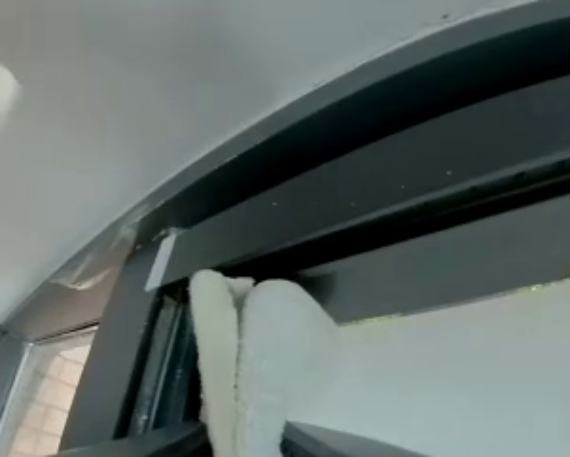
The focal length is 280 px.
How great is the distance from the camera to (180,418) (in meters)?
0.107

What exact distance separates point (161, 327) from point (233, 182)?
0.295 feet

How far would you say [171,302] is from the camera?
0.471 feet

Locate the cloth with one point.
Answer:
[260, 355]

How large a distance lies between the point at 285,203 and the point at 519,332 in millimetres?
120

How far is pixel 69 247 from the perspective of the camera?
267mm

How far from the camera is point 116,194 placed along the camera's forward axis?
0.700 feet

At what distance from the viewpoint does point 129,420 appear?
103 mm

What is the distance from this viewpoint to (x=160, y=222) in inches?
7.54

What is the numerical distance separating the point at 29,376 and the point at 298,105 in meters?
0.863

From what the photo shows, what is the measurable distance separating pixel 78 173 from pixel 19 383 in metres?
0.717

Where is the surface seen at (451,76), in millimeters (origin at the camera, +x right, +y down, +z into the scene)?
(71, -66, 112)

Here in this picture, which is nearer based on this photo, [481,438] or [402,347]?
[481,438]

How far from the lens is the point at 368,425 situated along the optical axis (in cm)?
11.6

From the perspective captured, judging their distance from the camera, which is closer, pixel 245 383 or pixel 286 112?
pixel 245 383

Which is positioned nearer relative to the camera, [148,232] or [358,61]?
[358,61]

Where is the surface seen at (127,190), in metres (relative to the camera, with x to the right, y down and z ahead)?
(-0.123, -0.034, 0.210)

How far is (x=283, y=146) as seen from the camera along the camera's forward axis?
148 mm
